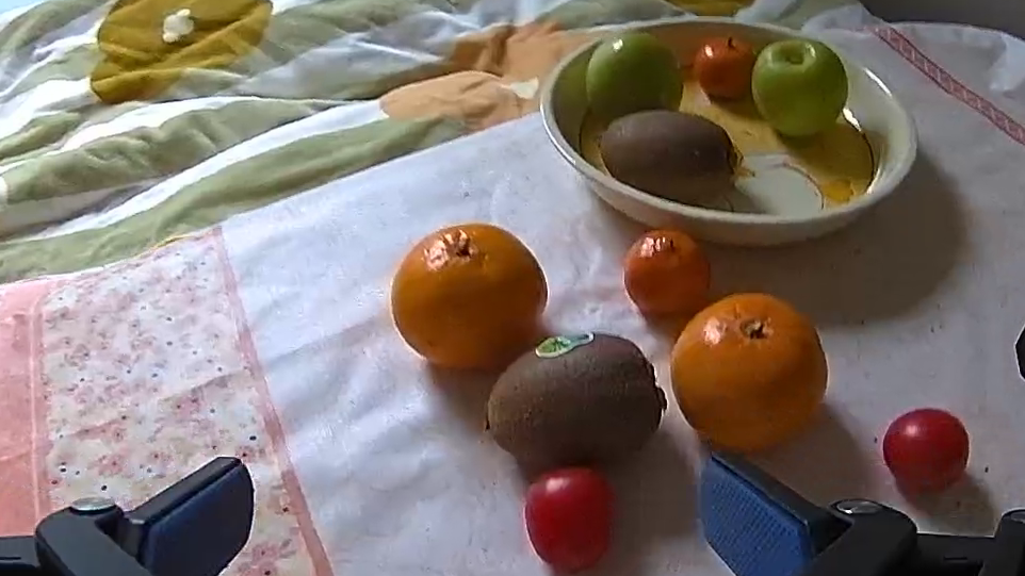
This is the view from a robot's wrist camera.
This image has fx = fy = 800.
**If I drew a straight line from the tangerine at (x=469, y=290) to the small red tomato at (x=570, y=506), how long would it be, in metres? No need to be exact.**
0.09

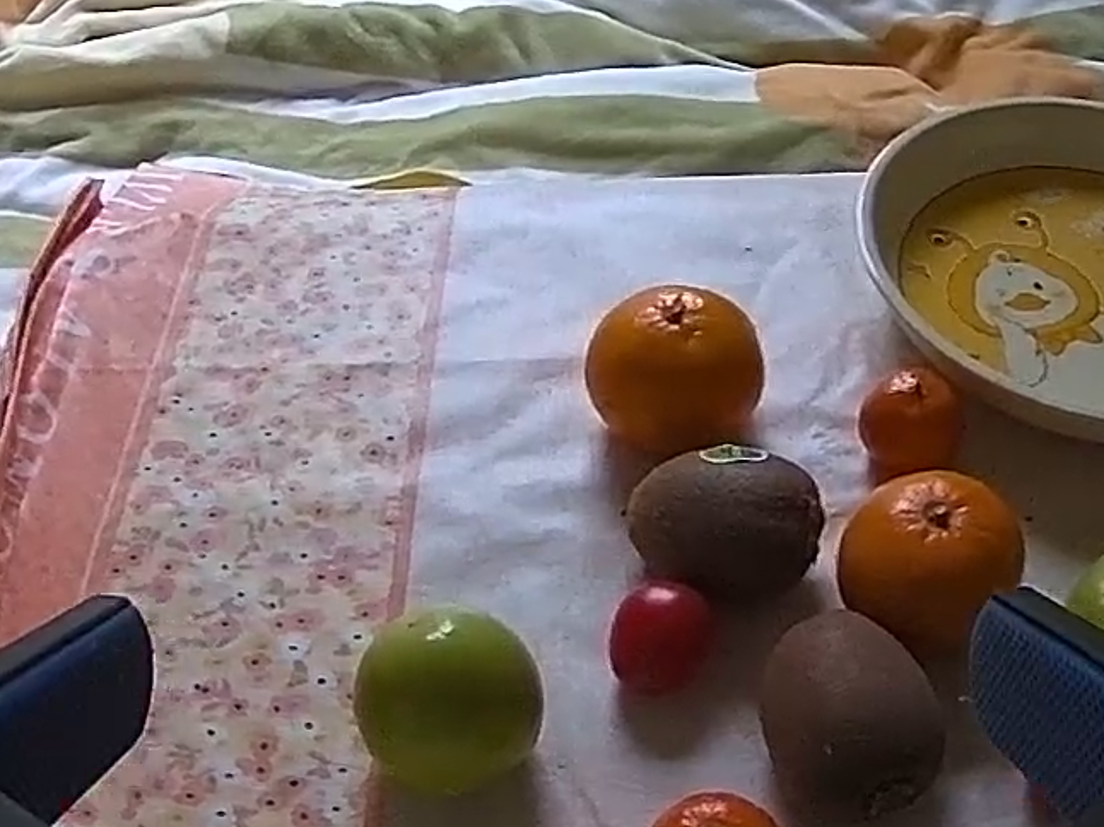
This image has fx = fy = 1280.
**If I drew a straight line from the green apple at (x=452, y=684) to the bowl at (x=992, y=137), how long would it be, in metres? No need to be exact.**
0.35

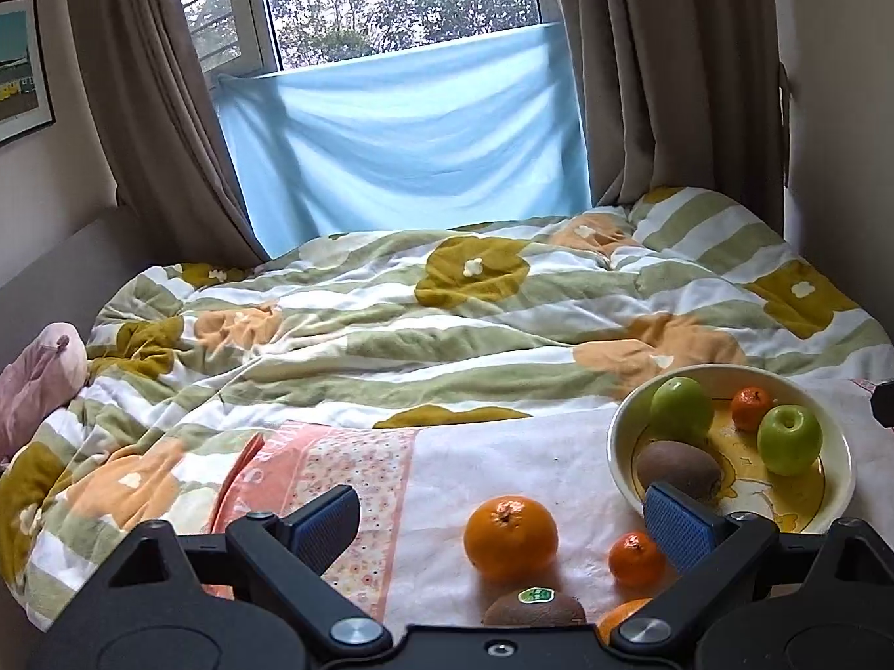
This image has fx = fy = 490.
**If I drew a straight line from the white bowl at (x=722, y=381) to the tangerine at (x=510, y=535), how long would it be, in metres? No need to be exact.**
0.24

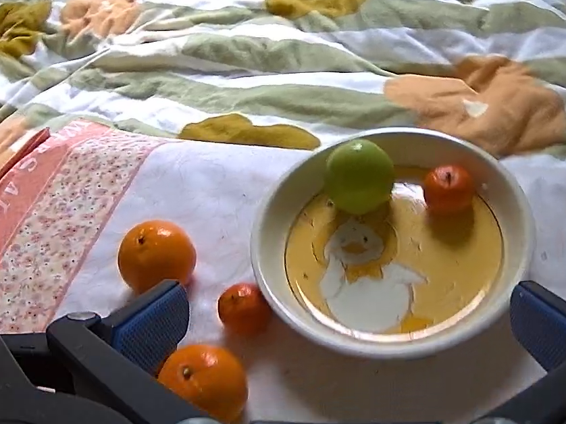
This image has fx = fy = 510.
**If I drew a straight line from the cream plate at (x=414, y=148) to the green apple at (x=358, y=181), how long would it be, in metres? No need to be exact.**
0.07

